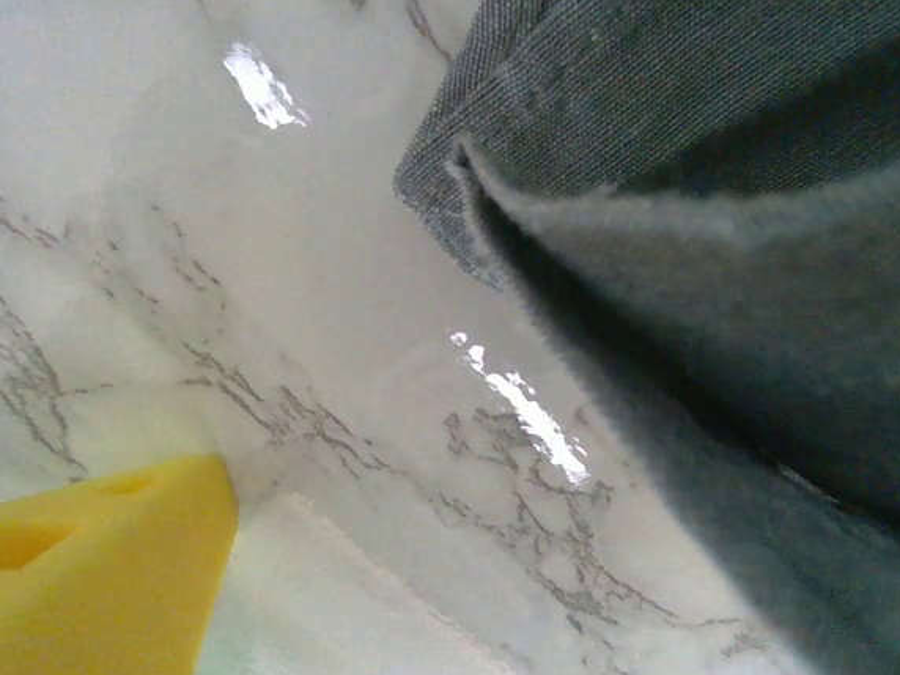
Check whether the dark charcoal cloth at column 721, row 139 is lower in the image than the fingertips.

no

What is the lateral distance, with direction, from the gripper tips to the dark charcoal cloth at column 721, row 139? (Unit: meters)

right 0.021

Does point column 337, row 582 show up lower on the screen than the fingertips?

yes

